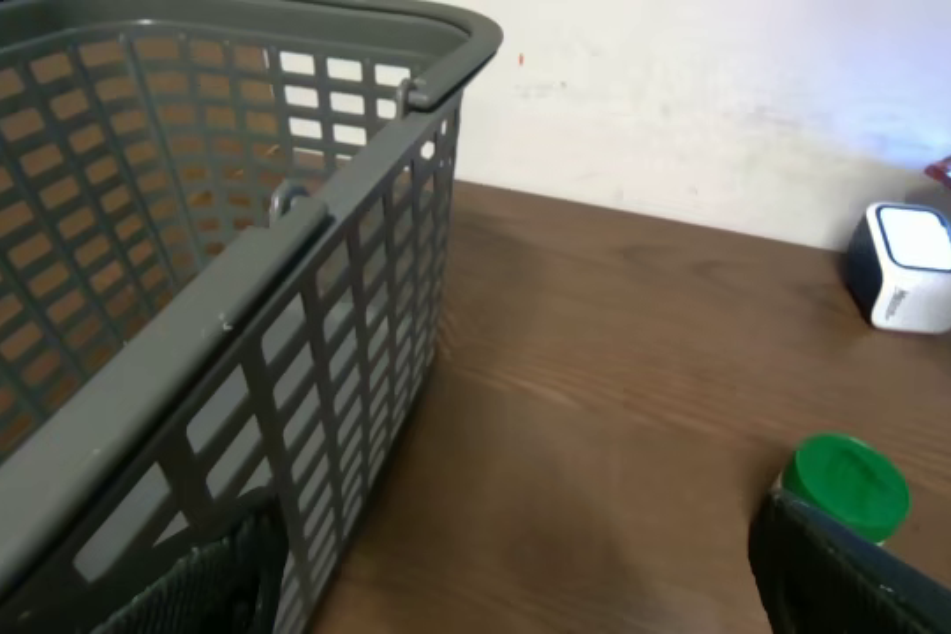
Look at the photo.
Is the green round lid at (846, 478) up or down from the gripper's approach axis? Down.
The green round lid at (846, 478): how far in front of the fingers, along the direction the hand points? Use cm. 19.7 centimeters.
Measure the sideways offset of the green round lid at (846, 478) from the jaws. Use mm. 202 millimeters right.
